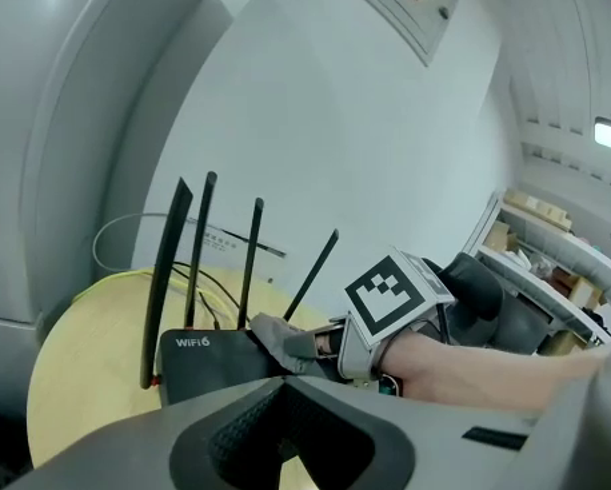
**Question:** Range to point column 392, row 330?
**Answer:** That's 143 millimetres.

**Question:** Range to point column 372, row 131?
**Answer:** That's 574 millimetres.

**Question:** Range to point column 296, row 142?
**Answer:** That's 499 millimetres.

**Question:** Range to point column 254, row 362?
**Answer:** That's 220 millimetres.

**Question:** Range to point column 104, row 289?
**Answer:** That's 218 millimetres.

